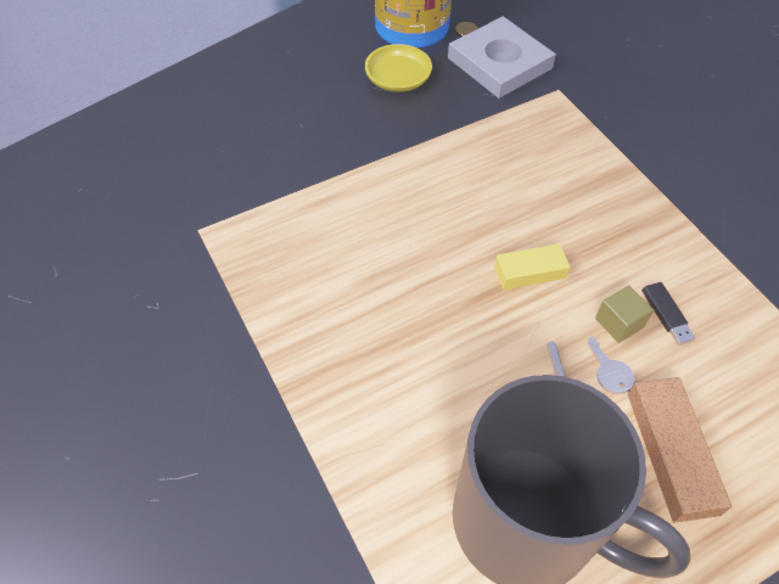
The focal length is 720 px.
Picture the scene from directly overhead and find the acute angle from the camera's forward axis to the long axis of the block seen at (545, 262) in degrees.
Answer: About 77°
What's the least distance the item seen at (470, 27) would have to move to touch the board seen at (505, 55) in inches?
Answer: About 0.3 inches
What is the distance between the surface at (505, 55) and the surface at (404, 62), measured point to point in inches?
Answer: About 3.6 inches
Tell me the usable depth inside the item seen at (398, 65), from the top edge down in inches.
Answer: About 0.3 inches
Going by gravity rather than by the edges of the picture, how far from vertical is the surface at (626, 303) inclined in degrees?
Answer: About 90°
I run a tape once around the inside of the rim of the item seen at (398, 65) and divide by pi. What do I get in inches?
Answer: About 2.1 inches
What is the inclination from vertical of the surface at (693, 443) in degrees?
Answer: About 90°
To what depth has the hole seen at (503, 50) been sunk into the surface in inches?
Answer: About 0.5 inches
